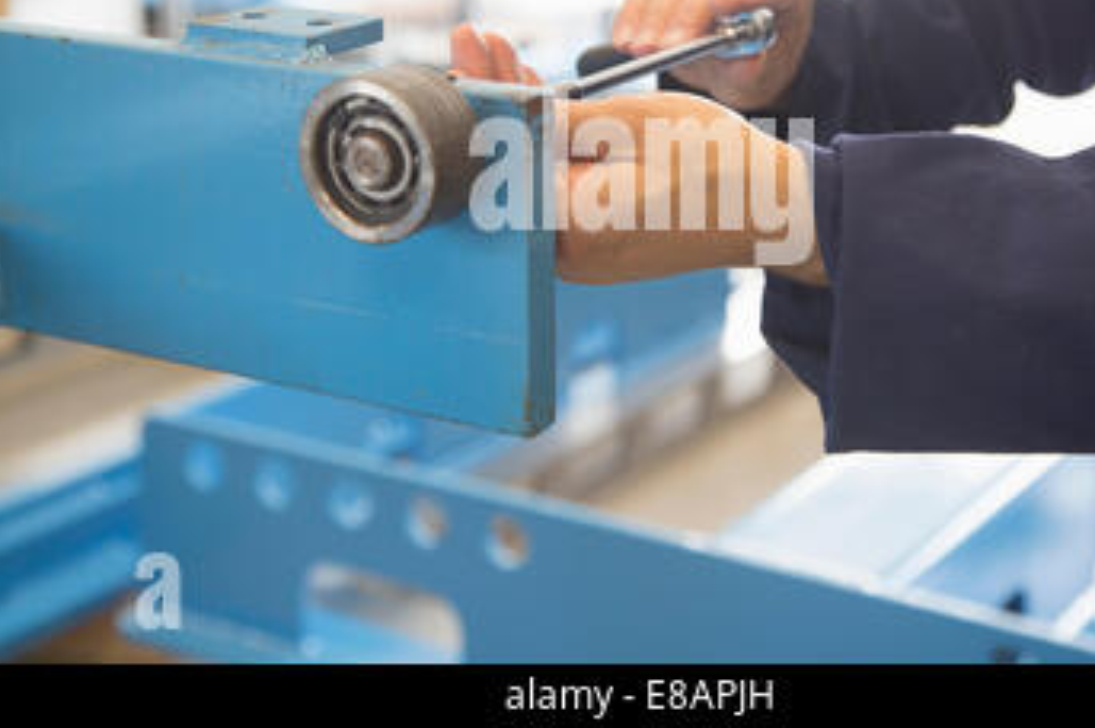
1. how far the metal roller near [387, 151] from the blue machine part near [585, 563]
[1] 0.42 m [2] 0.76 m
2
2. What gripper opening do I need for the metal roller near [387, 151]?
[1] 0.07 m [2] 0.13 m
1
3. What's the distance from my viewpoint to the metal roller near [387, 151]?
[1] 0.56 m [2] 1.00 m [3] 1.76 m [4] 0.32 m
2
